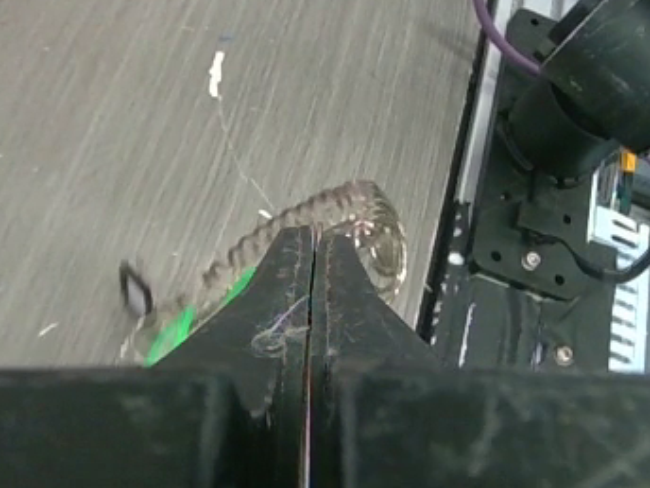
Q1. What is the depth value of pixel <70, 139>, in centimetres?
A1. 38.8 centimetres.

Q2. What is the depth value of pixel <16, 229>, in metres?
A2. 0.364 metres.

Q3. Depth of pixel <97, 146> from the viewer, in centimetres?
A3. 39.0 centimetres.

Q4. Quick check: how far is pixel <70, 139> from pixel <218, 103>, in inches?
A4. 3.3 inches.

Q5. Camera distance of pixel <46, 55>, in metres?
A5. 0.400 metres.

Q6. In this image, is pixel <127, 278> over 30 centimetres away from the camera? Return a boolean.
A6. True

